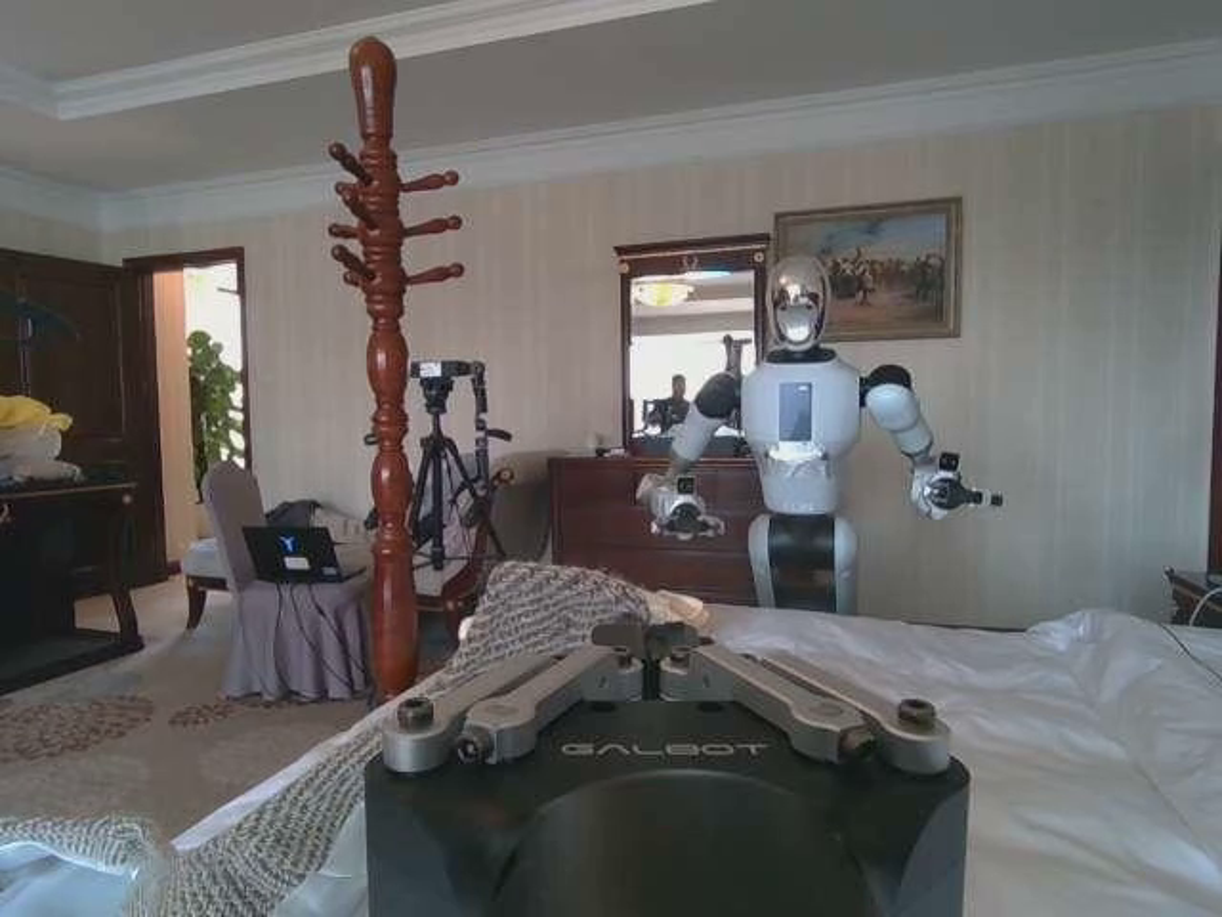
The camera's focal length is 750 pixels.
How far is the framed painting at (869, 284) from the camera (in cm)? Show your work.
Real size ≈ 59.0 cm
Endpoints: (867, 207), (871, 339)
Size in the image = √((871 − 867)² + (339 − 207)²) = 132 px
Distance from the camera = focal length × real size ÷ size in the image = 750 × 59.0 ÷ 132 = 335.2 cm
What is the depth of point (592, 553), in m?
3.43
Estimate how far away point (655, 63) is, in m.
3.02
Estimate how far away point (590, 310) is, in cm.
379.3
